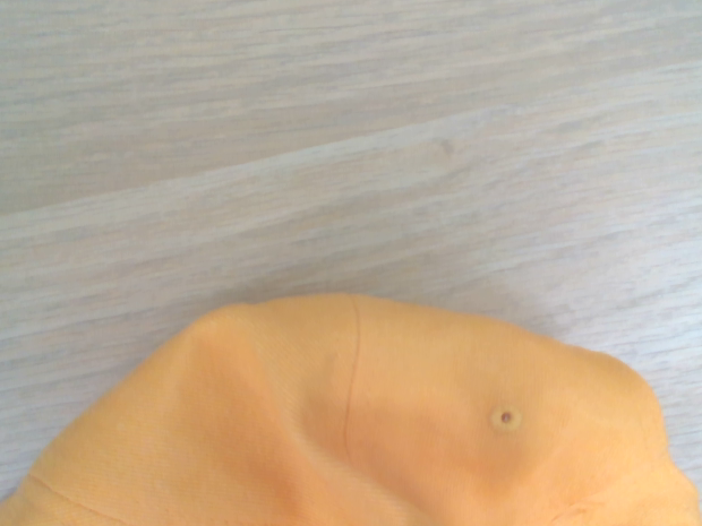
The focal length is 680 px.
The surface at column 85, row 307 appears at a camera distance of 21.0 centimetres.
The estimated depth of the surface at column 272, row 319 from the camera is 18.9 centimetres.
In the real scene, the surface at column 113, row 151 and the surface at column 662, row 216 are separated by 17.4 centimetres, point to point.
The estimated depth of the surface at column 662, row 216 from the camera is 22.4 centimetres.
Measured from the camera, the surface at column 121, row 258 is 21.0 centimetres away.
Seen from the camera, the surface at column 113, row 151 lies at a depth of 20.8 centimetres.
